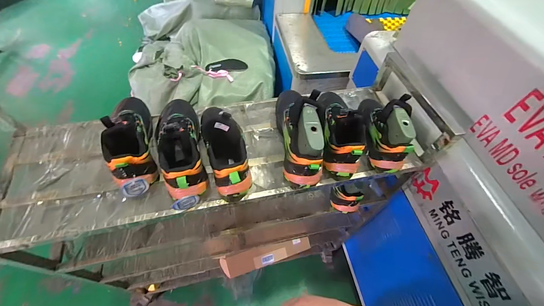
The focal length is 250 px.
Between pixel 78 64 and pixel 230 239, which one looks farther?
pixel 78 64

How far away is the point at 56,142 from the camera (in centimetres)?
60.8

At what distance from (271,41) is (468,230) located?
1334mm

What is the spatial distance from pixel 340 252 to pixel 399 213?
63.9cm

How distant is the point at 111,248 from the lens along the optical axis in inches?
26.98

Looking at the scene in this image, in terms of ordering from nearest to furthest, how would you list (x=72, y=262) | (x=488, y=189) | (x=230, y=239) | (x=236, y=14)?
(x=488, y=189), (x=72, y=262), (x=230, y=239), (x=236, y=14)

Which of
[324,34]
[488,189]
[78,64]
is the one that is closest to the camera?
[488,189]

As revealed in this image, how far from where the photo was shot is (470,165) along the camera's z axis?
595 mm

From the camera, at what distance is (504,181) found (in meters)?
0.541

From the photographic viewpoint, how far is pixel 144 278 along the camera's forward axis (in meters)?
1.013

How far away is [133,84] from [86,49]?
130.5 cm

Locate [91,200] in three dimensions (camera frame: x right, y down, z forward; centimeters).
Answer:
(-38.8, 10.2, 53.5)

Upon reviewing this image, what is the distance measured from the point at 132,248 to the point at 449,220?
0.839 meters

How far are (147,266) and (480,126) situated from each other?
106.3cm

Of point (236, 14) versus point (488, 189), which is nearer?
point (488, 189)

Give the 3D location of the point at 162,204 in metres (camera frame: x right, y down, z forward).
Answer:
(-0.239, 0.113, 0.543)

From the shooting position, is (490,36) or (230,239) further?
(230,239)

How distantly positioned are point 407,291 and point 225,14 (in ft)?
5.904

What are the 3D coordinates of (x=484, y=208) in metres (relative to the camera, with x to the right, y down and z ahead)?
(0.479, 0.124, 0.558)

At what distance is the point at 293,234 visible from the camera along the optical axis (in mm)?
971

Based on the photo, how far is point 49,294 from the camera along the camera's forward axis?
4.055 feet

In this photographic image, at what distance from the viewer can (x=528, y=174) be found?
19.55 inches

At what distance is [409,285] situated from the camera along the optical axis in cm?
82.9
